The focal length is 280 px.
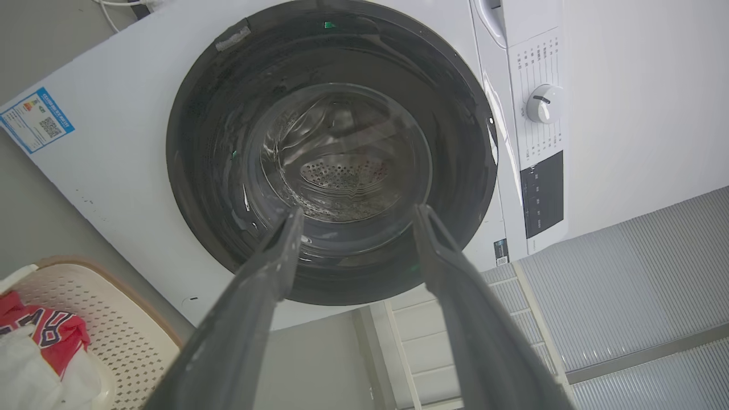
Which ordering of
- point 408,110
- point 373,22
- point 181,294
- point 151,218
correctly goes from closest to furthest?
point 373,22, point 408,110, point 151,218, point 181,294

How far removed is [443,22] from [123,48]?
42.6 cm

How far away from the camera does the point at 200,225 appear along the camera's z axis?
45.0cm

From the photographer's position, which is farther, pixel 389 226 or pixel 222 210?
pixel 389 226

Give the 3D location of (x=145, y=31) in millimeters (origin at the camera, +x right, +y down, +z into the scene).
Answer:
(-281, -215, 346)

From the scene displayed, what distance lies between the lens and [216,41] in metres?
0.328

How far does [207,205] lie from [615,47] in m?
0.712

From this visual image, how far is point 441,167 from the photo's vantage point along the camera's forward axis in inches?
17.39

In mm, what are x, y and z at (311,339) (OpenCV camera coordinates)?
(-208, 585, 1132)

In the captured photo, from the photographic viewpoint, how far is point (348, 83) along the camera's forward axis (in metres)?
0.392

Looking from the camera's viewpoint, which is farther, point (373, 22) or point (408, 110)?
point (408, 110)

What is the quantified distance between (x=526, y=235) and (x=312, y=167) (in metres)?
0.444

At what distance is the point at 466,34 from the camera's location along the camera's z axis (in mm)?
372

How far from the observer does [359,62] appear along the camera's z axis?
36.4 cm

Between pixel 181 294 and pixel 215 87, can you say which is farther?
pixel 181 294

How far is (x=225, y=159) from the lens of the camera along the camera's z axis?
425 mm

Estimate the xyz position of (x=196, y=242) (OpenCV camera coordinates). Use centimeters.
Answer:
(-30.8, 8.6, 51.3)

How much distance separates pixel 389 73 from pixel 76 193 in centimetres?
55.7

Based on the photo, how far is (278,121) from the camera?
17.40 inches

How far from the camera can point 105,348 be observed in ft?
1.424

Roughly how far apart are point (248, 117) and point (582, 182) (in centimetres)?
63.9

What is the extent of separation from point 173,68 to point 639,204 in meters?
0.953

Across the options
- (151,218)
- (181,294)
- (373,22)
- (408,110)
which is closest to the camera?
(373,22)
